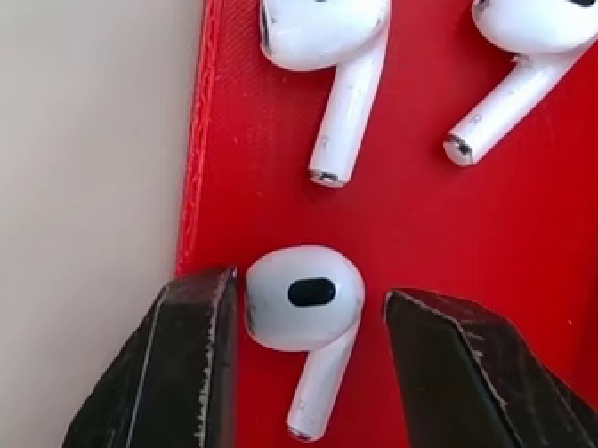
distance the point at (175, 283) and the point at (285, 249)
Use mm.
20 millimetres
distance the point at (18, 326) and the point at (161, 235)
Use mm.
25 millimetres
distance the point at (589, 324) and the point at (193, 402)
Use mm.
81 millimetres
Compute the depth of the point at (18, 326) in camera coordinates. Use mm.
103 millimetres
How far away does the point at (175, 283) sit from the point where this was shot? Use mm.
90 millimetres
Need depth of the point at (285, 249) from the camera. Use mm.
105 millimetres
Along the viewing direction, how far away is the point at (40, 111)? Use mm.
99 millimetres
